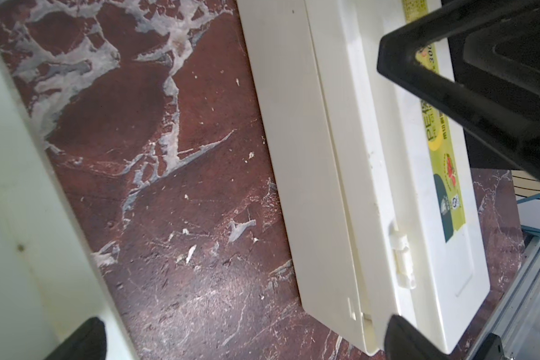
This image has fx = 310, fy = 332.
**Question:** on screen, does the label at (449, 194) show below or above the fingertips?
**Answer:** above

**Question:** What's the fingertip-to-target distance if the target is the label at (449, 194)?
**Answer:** 155 millimeters

